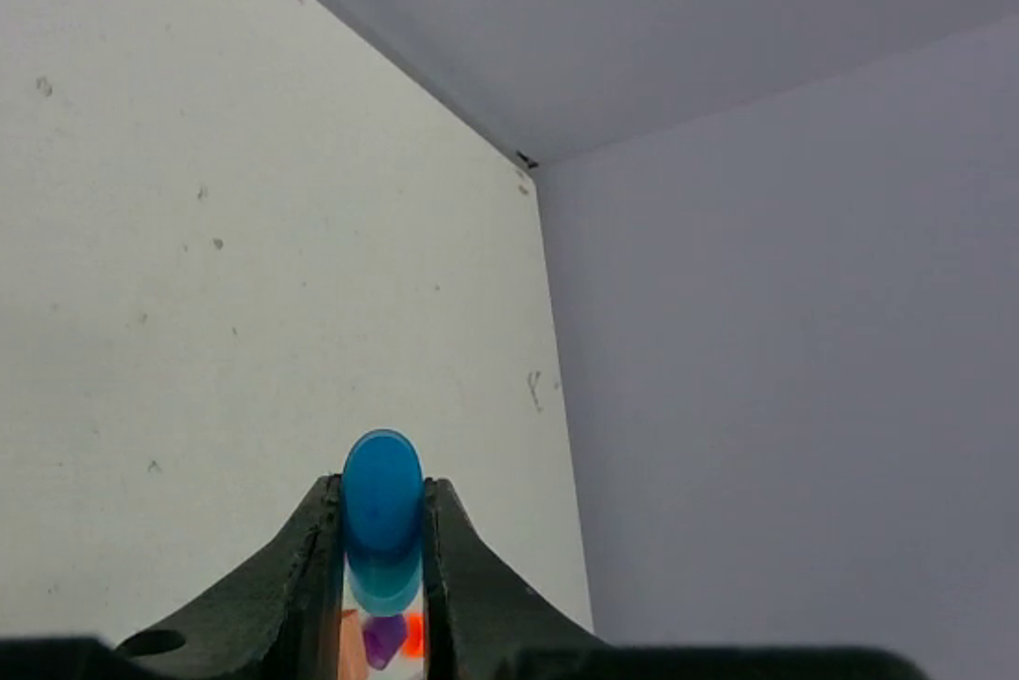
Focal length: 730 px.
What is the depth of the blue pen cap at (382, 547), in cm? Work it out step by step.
Real size ~ 3.5 cm
Edges: (382, 430), (382, 614)
Size in the image = 614 - 430 = 184 px
Depth = focal length * real size / size in the image = 730 * 3.5 / 184 = 13.9 cm
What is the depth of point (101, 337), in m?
0.310
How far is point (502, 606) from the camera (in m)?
0.084
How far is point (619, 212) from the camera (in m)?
0.882
